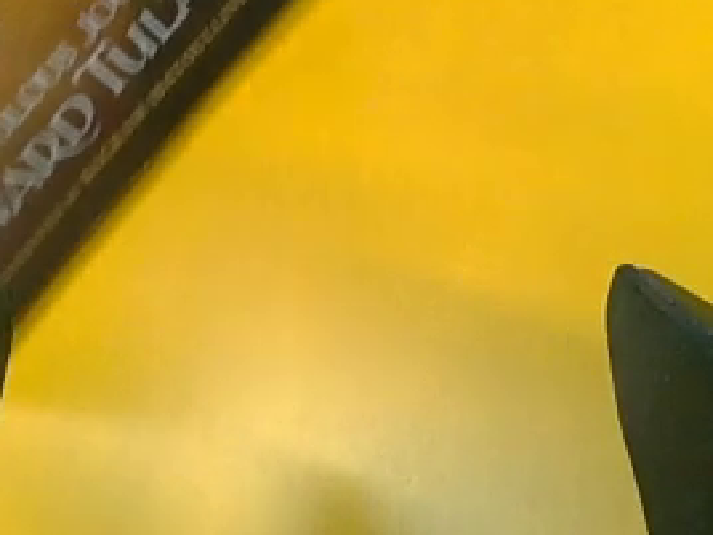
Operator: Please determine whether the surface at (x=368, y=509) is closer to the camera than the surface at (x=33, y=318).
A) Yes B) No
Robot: A
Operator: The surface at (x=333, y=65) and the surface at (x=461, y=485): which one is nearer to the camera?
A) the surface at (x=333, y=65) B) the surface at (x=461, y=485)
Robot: B
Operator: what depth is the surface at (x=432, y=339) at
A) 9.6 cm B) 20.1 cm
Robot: B
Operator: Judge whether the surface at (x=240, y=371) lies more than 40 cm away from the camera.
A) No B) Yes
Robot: A
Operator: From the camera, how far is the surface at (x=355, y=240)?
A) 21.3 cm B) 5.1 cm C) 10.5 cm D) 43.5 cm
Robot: A
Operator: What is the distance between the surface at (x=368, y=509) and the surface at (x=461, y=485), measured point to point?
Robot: 1.8 cm
